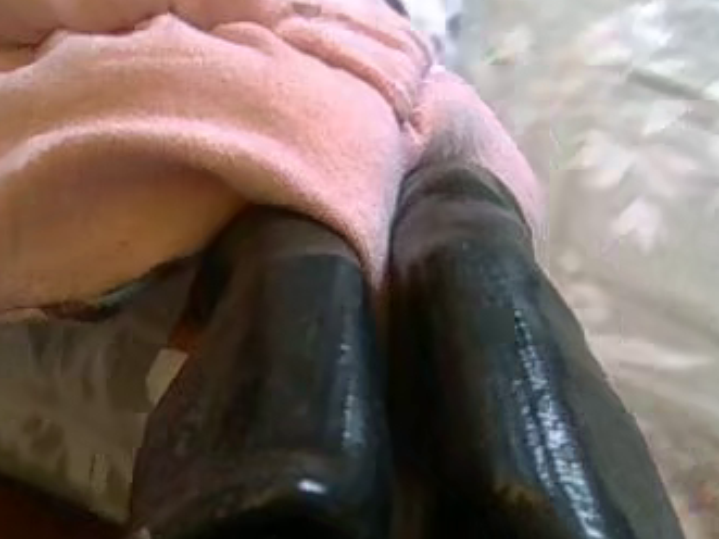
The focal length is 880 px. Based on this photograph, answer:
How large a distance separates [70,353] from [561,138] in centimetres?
27.6

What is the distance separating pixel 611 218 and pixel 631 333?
65 mm

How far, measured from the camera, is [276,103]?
82 mm

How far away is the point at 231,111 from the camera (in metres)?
0.08

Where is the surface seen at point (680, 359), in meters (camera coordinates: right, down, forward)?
(0.154, 0.044, 0.418)

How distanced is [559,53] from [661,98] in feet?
0.21

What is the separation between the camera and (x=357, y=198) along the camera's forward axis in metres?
0.07

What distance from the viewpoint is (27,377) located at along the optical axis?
16.45 inches

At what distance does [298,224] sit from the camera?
0.07 meters

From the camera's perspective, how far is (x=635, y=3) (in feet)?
1.75

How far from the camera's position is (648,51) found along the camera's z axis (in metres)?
0.52

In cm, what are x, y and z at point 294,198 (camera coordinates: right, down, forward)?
(-0.6, -0.6, 7.4)

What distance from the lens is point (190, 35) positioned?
9.4 centimetres

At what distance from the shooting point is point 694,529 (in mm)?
393

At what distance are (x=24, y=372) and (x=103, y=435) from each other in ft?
0.20

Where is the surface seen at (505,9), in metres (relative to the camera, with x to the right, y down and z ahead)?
(0.082, -0.148, 0.509)

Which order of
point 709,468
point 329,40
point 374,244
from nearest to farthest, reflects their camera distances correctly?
1. point 374,244
2. point 329,40
3. point 709,468

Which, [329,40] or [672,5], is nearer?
[329,40]

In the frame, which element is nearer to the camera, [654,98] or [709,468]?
[709,468]

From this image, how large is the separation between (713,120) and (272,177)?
477mm

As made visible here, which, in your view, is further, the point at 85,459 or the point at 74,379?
the point at 85,459

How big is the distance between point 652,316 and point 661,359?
0.076 feet

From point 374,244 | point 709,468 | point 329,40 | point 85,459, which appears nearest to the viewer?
point 374,244
